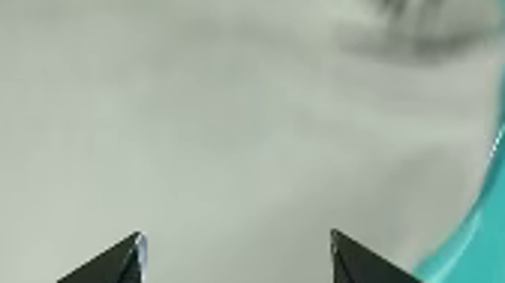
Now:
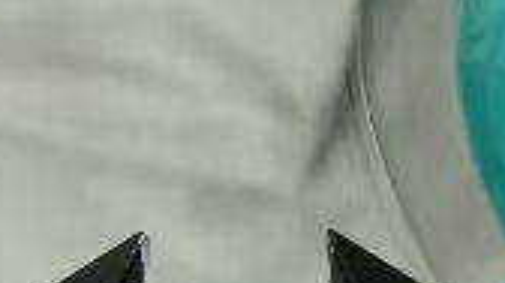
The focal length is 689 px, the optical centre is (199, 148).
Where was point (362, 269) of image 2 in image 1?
on the gripper
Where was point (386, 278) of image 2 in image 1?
on the gripper
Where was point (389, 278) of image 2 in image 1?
on the gripper
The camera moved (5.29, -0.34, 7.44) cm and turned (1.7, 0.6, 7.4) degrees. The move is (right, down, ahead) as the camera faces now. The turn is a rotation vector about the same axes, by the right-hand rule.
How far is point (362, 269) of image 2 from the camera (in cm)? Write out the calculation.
Same point in image 1: it moves with the camera, so can't triangulate
Depth by eye ≈ 14.6 cm
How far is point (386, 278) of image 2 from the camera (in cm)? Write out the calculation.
Same point in image 1: it moves with the camera, so can't triangulate
Depth by eye ≈ 13.9 cm
